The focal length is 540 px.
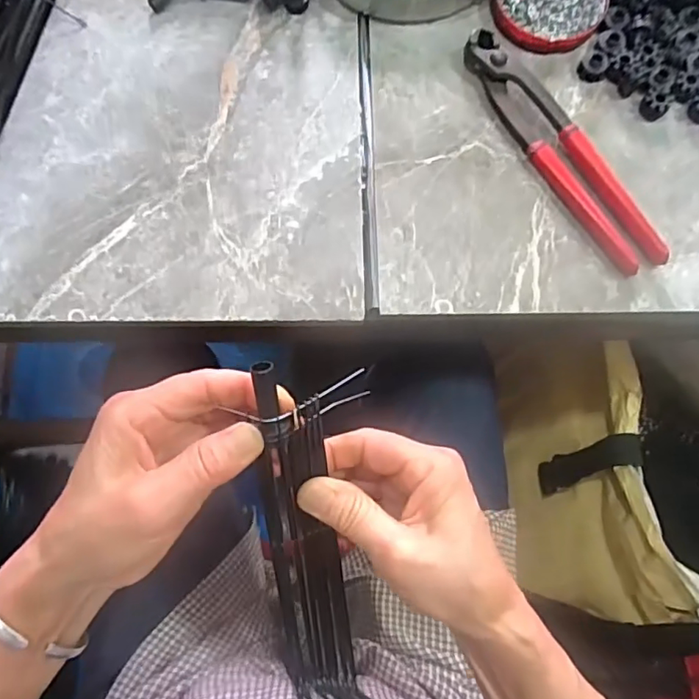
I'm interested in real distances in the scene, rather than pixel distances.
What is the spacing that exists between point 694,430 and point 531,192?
0.38 metres

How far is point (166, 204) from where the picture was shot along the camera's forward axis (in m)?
0.38

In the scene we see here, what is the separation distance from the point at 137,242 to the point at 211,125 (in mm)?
101

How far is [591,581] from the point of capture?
59.2 centimetres

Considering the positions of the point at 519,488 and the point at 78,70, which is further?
the point at 519,488

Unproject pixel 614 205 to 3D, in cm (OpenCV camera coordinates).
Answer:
(17.4, -9.2, 38.8)

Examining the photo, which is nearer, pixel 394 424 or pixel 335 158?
pixel 335 158

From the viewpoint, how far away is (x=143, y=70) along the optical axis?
409mm

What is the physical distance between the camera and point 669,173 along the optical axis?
1.348ft

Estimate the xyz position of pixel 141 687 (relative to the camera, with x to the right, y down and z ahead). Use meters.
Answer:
(-0.167, 0.271, 0.387)

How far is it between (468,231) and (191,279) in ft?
0.63

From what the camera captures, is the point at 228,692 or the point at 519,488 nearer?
the point at 228,692

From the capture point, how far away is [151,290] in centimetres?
36.0

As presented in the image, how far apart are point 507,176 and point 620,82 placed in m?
0.10

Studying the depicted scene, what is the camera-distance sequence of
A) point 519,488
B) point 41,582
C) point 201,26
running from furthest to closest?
point 519,488
point 201,26
point 41,582

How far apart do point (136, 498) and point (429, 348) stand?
0.32 meters

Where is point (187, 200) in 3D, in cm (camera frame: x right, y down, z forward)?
(-11.3, -10.0, 38.2)

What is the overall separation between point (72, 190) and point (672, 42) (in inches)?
17.02

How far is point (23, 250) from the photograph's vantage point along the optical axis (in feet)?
1.18

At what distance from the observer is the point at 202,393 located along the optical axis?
24.4cm

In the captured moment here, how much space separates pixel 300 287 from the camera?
368mm

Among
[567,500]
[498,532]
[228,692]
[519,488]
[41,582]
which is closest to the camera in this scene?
[41,582]

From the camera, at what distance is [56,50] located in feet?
1.34
